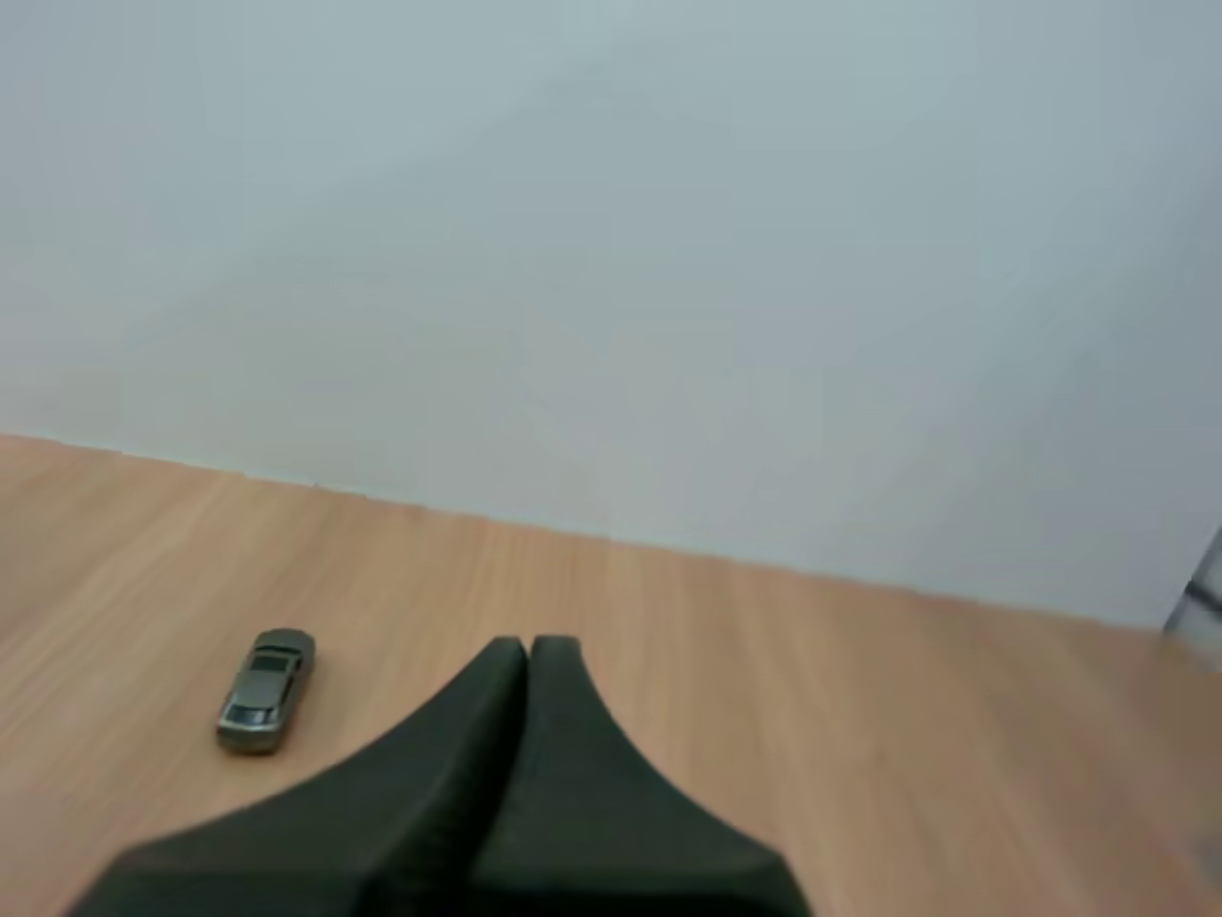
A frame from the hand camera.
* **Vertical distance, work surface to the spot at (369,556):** 0.0 centimeters
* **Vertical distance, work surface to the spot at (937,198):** 25.1 centimeters
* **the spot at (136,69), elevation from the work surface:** 23.6 centimeters
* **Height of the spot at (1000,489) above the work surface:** 8.5 centimeters
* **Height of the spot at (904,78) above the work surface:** 30.5 centimeters
